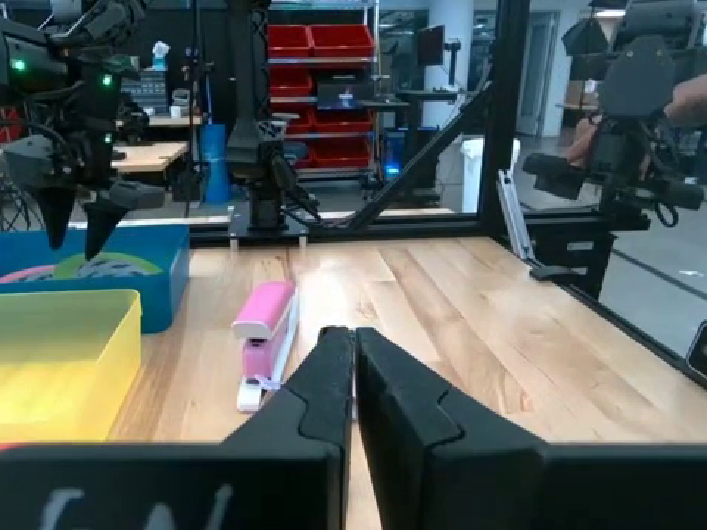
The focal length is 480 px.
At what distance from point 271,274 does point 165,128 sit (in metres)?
3.23

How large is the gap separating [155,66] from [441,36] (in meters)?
2.12

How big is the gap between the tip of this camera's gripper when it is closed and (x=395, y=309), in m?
0.44

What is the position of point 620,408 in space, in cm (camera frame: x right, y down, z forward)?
(20.7, 11.2, 38.8)

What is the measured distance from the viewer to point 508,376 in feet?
1.40

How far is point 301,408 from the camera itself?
0.07 meters

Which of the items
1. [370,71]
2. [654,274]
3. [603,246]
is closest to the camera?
[603,246]

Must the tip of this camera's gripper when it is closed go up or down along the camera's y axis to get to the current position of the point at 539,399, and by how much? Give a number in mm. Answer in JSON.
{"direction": "down", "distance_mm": 89}

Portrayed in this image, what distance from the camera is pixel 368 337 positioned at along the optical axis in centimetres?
9.8

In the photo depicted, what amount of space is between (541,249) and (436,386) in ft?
2.61

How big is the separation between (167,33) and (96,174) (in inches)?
143.74

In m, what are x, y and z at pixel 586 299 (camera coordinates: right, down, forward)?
(0.271, 0.041, 0.580)

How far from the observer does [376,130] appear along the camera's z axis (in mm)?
3654

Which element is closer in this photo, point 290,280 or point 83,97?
point 83,97

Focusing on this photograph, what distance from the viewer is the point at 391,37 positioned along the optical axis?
3690mm

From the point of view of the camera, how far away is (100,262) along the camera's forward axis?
538 mm

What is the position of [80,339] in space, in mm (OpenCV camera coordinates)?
(-257, 70, 424)

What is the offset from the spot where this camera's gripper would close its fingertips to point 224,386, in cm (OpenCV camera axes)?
(-11.0, 8.3, 28.6)

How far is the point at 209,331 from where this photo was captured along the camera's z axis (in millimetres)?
483

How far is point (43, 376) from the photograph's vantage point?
396mm

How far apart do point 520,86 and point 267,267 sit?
1.498 ft

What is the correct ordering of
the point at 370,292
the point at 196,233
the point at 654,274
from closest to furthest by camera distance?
the point at 370,292
the point at 196,233
the point at 654,274

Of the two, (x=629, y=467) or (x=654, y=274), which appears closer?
(x=629, y=467)

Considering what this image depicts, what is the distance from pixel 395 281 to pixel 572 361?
0.23 m

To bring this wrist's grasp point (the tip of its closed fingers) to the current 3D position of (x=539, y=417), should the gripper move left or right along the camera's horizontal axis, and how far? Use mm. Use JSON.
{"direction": "right", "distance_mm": 140}

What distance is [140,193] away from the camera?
18.21 inches

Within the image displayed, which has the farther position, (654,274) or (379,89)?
(379,89)
